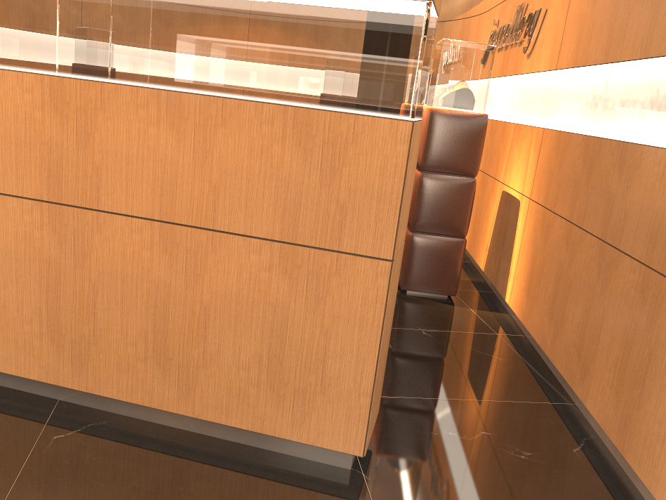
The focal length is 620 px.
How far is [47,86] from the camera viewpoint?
2.47 meters

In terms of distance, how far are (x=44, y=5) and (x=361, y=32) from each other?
1258 millimetres

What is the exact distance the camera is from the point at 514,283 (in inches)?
186

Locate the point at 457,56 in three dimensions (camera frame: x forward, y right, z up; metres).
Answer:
(4.66, 0.93, 1.44)

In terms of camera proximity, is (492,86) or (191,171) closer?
(191,171)

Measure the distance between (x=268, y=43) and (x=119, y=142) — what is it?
72cm

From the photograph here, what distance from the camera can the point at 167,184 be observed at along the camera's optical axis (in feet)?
8.04

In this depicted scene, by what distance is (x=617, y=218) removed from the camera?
124 inches

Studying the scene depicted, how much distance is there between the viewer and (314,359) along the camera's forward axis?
2.48 metres

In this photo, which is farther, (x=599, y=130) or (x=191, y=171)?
(x=599, y=130)

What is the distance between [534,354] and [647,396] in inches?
58.5

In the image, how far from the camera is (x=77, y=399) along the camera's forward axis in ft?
9.29

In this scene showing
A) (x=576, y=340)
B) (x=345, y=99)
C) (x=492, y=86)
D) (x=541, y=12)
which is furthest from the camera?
(x=492, y=86)

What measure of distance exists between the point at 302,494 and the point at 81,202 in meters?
1.47

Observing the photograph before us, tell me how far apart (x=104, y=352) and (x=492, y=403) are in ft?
6.60

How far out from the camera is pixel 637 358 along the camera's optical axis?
2.78 m

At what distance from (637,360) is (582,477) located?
1.88 feet

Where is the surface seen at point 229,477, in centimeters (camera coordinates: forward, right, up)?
(246, -41, -90)

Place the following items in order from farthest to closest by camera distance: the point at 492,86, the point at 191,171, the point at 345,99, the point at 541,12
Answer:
the point at 492,86
the point at 541,12
the point at 191,171
the point at 345,99

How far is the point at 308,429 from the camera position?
2552mm

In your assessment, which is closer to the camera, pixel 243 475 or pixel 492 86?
pixel 243 475

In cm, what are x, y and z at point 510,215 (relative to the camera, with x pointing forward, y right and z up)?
(505, 143, 28)

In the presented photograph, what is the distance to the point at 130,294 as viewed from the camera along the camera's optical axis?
2593 mm
